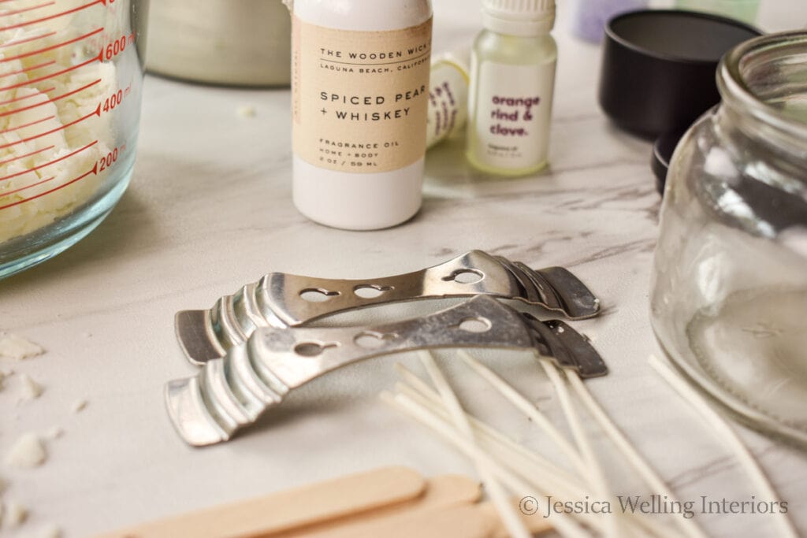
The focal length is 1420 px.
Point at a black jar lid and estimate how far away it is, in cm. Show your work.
Pixel: (664, 66)
Edges: (604, 111), (734, 20)
Size in the image = sqrt((734 - 604)^2 + (111 - 20)^2) = 159 px
Actual size: about 5.4 cm
Depth = focal length * actual size / size in the image = 1420 * 5.4 / 159 = 48.2 cm
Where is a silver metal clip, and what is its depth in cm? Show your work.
Pixel: (340, 347)
Edges: (165, 396), (563, 322)
Size in the image = sqrt((563 - 165)^2 + (396 - 322)^2) = 405 px
Actual size: about 9.8 cm
Depth = focal length * actual size / size in the image = 1420 * 9.8 / 405 = 34.4 cm
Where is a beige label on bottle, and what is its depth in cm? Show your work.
Pixel: (361, 96)
Edges: (361, 31), (361, 172)
Size in the image = 172 - 31 = 141 px
Actual size: about 4.0 cm
Depth = focal length * actual size / size in the image = 1420 * 4.0 / 141 = 40.3 cm
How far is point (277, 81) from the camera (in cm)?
50.8
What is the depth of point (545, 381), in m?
0.36
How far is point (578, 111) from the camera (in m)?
0.52
